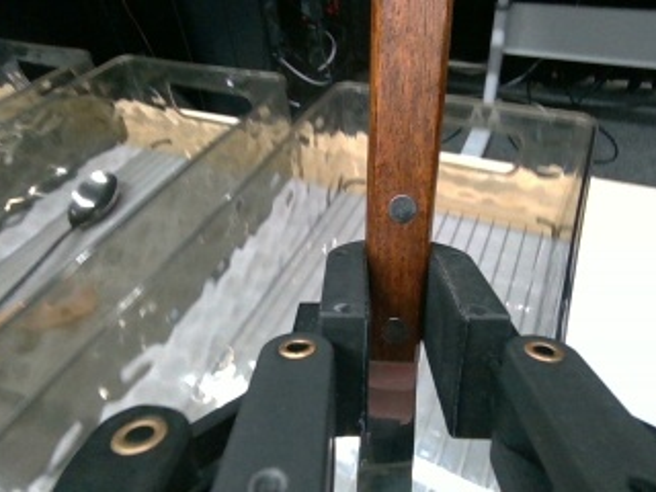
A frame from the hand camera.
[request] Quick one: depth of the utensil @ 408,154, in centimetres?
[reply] ~8.5 centimetres
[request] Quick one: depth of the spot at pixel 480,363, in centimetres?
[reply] ~7.3 centimetres
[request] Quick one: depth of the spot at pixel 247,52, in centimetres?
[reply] ~130.5 centimetres
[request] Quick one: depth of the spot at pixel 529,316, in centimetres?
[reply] ~23.5 centimetres
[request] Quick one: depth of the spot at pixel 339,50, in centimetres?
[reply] ~160.0 centimetres
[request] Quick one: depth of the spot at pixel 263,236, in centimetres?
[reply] ~25.2 centimetres
